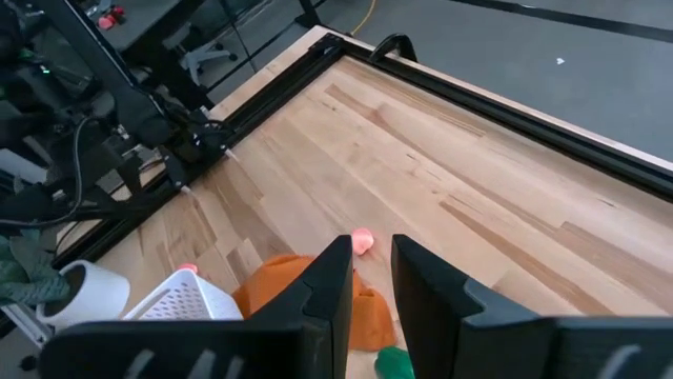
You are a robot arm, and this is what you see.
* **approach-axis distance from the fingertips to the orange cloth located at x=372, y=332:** 7.4 inches
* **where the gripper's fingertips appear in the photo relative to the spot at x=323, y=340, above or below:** above
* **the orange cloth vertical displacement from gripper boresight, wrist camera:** down 8.3 inches
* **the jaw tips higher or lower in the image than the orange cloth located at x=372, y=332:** higher
